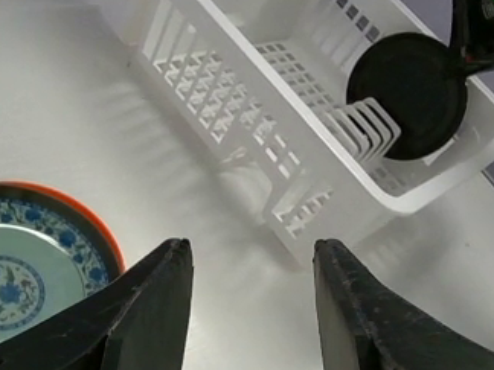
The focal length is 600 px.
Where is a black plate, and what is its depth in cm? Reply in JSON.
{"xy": [407, 92], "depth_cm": 68.4}
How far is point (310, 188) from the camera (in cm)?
50.2
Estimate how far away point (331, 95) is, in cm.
77.4
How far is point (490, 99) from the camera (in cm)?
65.0
